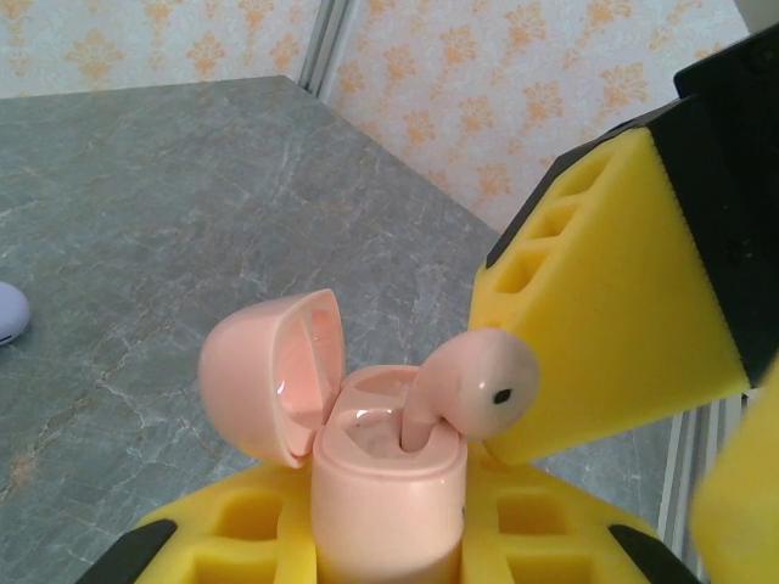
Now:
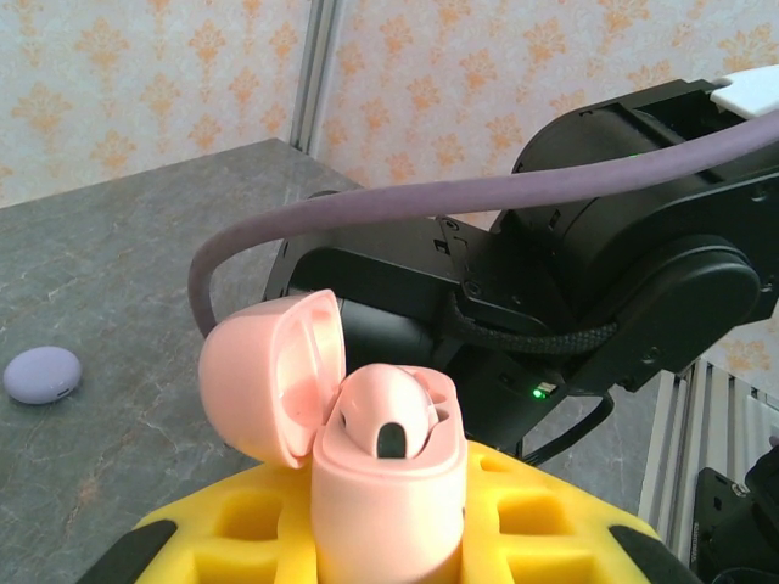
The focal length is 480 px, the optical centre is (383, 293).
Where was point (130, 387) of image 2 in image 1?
[91, 341]
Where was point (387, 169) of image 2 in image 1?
[404, 127]
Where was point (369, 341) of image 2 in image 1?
moved
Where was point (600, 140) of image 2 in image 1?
moved
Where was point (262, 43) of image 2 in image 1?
out of view
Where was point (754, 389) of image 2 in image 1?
hidden
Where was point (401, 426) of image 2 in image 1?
moved
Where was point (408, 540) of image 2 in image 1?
moved
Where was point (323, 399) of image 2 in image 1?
moved
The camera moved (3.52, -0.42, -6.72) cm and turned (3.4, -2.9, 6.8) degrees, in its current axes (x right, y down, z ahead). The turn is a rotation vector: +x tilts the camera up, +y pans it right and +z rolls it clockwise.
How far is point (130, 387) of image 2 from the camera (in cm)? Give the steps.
Same point in image 1: (91, 341)
Lens distortion: small
With the camera's turn undone = (91, 341) rotated by (-3.4, 2.9, -6.8) degrees = (130, 400)
Parallax in y = 400 - 387 = 13 px
Pixels from centre = 400 - 293 = 107 px
Depth = (focal length × move down - pixels from centre × move ahead) / parallax = (480 × (-0.42) - 107 × (-6.72)) / 13 = (-201.6 - (-719.04)) / 13 = 517.44 / 13 = 39.8 cm
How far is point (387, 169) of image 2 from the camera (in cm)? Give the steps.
Same point in image 1: (404, 127)
Lens distortion: small
With the camera's turn undone = (404, 127) rotated by (-3.4, 2.9, -6.8) degrees = (410, 155)
Parallax in x = 410 - 387 = 23 px
Pixels from centre = 410 - 383 = 27 px
Depth = (focal length × move right - pixels from centre × move ahead) / parallax = (480 × 3.52 - 27 × (-6.72)) / 23 = (1689.6 - (-181.44)) / 23 = 1871.04 / 23 = 81.3 cm
